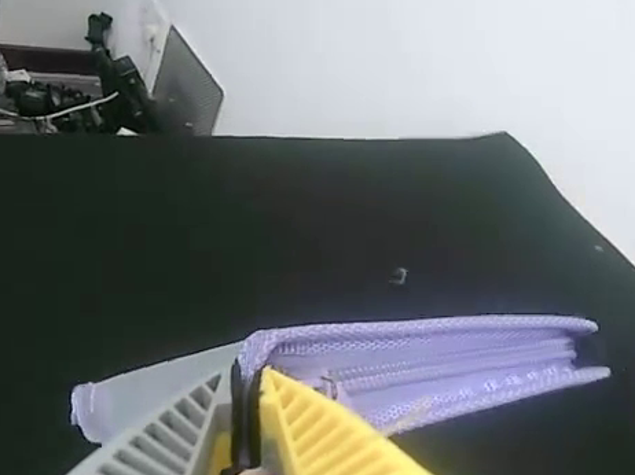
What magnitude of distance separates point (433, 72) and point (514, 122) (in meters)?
0.118

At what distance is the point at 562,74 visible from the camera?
56.1cm

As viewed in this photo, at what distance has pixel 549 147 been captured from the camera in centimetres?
57.5

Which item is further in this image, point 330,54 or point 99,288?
point 330,54

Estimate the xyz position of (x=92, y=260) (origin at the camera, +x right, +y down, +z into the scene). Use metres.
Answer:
(-0.135, 0.014, 0.374)

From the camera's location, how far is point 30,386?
30.9 centimetres

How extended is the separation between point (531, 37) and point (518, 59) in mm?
21

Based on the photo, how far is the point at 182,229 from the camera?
40.9 cm

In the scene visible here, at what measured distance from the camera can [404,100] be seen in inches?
27.84

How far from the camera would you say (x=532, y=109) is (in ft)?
1.924

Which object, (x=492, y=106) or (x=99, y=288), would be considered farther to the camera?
(x=492, y=106)

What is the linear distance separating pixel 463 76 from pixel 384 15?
0.140 m

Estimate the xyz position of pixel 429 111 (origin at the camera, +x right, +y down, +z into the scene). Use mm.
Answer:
(120, -135, 681)

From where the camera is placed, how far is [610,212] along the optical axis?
53.3 cm

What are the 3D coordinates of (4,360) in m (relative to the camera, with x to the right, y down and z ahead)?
(-0.159, 0.063, 0.315)

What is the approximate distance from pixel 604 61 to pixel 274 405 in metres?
0.518

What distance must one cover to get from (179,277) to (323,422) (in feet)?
0.952

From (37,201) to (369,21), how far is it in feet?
1.580

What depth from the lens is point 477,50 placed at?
2.069ft

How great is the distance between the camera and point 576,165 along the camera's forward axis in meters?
0.555
